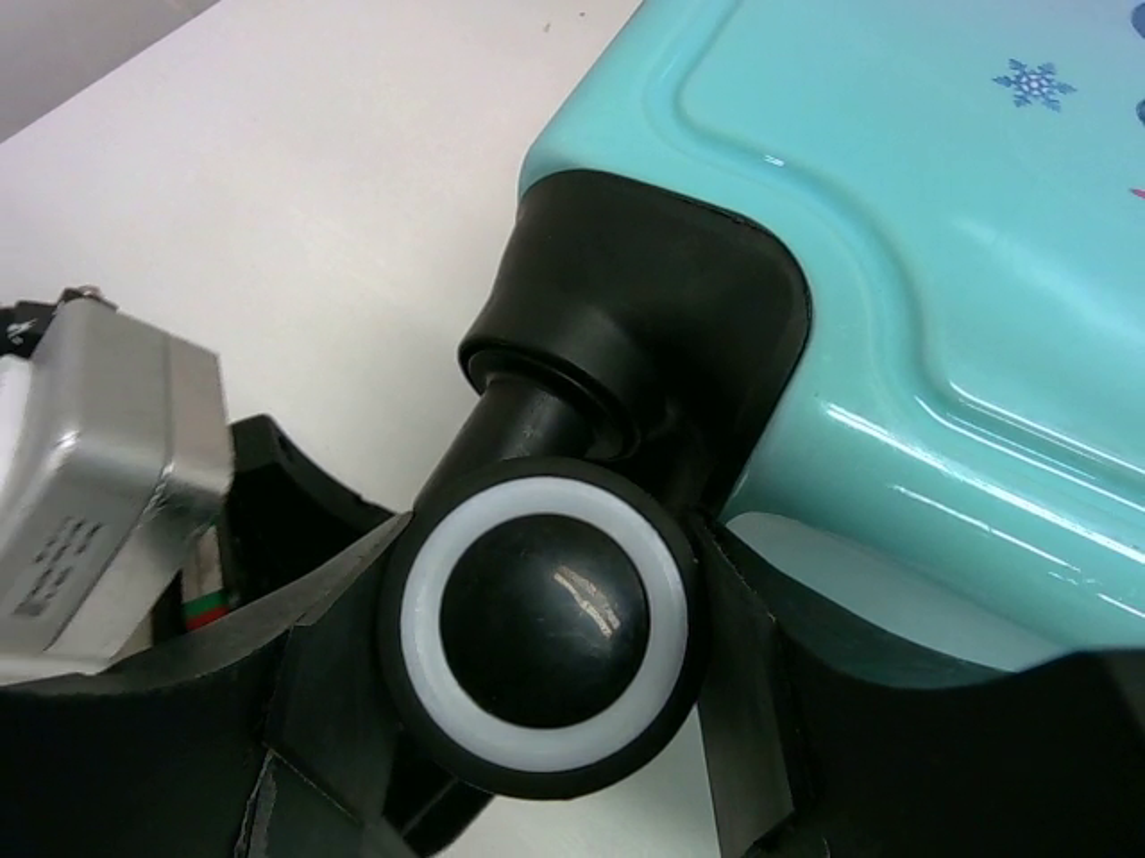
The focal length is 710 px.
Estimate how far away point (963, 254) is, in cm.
14.6
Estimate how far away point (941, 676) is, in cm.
6.2
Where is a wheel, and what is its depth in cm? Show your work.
Pixel: (542, 617)
Opposite edges: (541, 460), (541, 798)
Size in pixels = 798 - 460 = 338 px
Real size ≈ 5.3 cm
Distance from the camera = focal length × real size / size in pixels = 710 × 5.3 / 338 = 11.1 cm
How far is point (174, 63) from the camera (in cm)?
50.9
